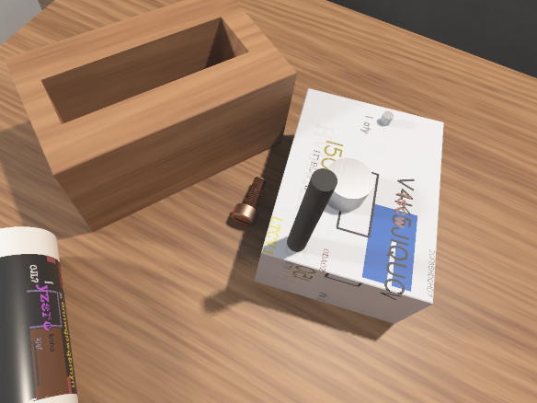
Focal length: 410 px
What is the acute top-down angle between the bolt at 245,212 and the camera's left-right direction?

approximately 70 degrees

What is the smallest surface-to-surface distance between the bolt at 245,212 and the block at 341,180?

approximately 0.8 cm

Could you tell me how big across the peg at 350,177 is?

approximately 2.4 cm

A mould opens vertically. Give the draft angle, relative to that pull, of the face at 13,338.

approximately 73 degrees

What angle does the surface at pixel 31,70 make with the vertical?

approximately 90 degrees

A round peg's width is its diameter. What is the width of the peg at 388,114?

approximately 0.6 cm

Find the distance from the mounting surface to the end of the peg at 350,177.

approximately 1.5 cm

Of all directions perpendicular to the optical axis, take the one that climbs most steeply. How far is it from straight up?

approximately 63 degrees

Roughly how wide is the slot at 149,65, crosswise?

approximately 3.3 cm

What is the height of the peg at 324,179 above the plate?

approximately 6.2 cm

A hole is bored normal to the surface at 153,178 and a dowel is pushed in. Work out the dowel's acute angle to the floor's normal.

approximately 90 degrees

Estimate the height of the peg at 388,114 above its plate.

approximately 0.7 cm

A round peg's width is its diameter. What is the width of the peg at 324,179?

approximately 0.9 cm

